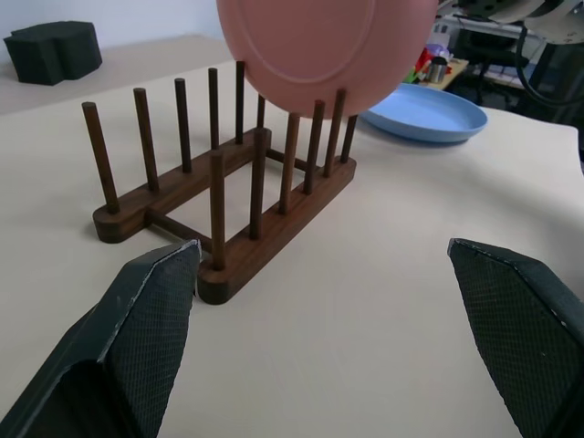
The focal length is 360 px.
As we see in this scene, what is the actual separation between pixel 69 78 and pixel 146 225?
1.231 feet

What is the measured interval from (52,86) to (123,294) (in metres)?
0.540

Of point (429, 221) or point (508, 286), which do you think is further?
point (429, 221)

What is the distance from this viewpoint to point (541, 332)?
6.6cm

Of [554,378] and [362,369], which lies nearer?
[554,378]

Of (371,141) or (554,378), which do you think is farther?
(371,141)

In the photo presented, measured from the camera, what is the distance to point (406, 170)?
389 mm

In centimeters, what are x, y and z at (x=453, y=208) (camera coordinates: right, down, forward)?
(14.9, -1.1, 33.1)

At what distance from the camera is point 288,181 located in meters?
0.250

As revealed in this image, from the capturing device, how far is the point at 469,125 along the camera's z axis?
514 millimetres

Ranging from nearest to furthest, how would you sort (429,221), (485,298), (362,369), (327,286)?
1. (485,298)
2. (362,369)
3. (327,286)
4. (429,221)

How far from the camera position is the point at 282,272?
0.241 metres

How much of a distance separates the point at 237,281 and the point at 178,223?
6.8 centimetres

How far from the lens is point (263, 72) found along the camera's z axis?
1.013 ft

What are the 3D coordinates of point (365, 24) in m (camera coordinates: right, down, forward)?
(0.051, -0.135, 0.245)

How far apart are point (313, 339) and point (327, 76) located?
0.196 meters

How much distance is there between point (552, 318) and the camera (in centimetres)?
6.3

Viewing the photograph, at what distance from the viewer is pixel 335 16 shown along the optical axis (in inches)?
10.03

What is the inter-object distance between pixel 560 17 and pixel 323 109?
0.212 m

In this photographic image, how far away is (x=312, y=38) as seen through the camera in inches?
10.71

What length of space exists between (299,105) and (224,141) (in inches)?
4.52

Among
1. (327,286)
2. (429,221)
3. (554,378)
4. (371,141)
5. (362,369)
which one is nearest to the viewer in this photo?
(554,378)

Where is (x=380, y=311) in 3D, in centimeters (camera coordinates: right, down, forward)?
(5.5, 5.5, 22.0)
